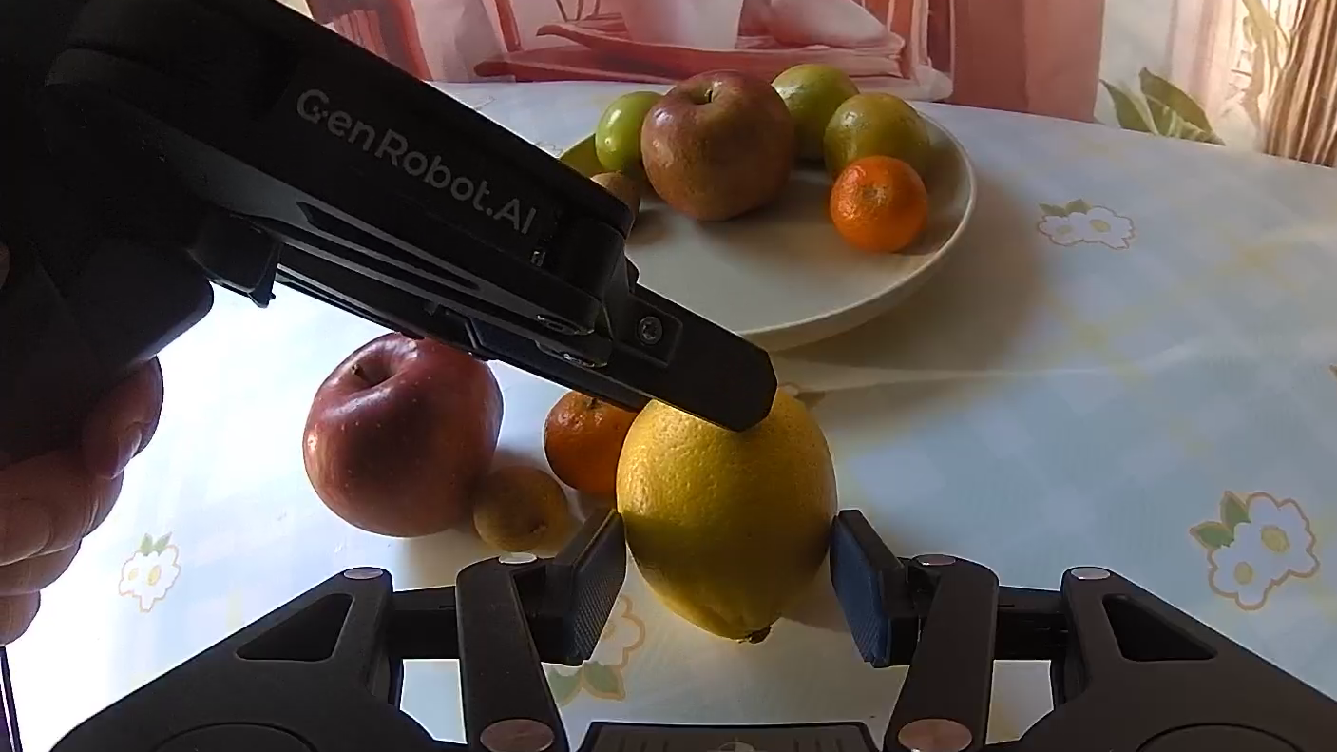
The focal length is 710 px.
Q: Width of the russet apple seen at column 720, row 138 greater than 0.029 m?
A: Yes.
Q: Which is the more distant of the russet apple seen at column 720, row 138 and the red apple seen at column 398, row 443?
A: The russet apple.
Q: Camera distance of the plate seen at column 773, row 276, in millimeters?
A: 275 mm.
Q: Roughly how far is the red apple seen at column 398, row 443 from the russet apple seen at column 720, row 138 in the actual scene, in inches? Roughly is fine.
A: 6 in.
